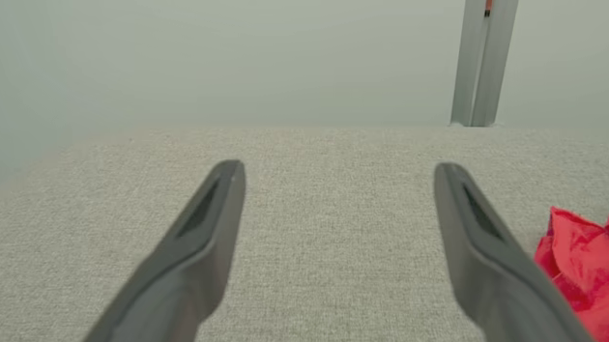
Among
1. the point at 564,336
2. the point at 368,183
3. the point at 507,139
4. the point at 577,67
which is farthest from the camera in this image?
the point at 577,67

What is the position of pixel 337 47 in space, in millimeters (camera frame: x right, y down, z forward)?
(53, -197, 746)

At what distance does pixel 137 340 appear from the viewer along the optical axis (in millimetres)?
66

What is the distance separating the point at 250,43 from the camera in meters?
0.753

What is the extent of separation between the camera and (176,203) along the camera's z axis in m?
0.371

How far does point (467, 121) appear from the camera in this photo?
0.799 m

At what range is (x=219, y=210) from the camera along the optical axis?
0.294 feet

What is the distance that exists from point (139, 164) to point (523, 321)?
408 millimetres

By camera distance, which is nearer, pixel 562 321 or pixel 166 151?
pixel 562 321

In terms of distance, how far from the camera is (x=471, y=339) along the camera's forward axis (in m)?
0.252

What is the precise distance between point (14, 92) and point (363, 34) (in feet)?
2.011

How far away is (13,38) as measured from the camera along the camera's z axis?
0.776 meters

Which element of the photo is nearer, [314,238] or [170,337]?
[170,337]

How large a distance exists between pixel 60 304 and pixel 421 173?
278mm

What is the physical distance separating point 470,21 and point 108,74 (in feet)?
1.955

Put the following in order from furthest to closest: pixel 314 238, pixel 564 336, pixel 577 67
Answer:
1. pixel 577 67
2. pixel 314 238
3. pixel 564 336

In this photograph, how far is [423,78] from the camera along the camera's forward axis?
76.4cm

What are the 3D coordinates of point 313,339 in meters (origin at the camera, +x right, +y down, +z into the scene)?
(0.005, 0.090, 0.257)

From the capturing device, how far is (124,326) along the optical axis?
0.068 m

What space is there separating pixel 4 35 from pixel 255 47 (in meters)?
0.417

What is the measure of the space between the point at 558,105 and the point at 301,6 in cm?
45.4

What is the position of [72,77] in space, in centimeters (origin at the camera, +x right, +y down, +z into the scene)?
(-39.4, -15.9, 80.5)

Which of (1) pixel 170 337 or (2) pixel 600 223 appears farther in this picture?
(2) pixel 600 223
